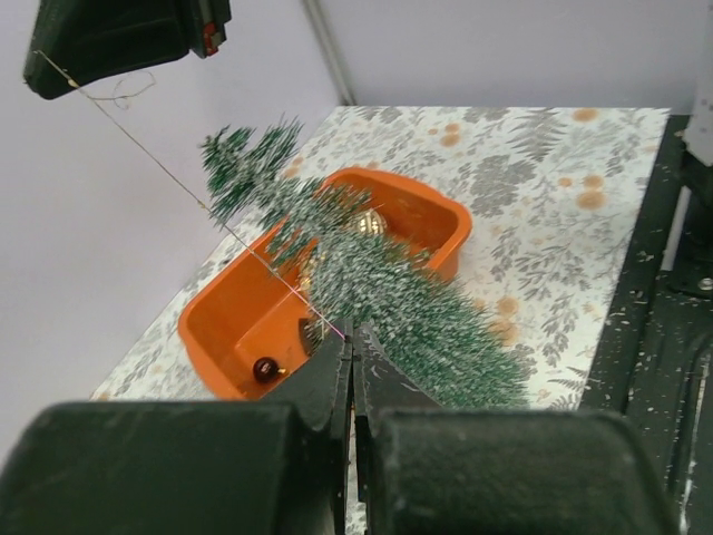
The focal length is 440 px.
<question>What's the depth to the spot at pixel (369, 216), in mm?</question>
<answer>Its depth is about 671 mm.</answer>
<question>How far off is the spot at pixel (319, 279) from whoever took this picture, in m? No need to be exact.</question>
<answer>Somewhere near 0.28 m.</answer>
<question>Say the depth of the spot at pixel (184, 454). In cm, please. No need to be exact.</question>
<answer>Looks like 4 cm.</answer>
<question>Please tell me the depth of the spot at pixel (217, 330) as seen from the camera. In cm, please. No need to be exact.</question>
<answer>Looks like 66 cm.</answer>
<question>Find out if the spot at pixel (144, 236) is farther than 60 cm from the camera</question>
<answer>yes</answer>
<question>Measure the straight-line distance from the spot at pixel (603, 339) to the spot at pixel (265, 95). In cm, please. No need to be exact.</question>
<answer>Best guess: 77 cm.</answer>
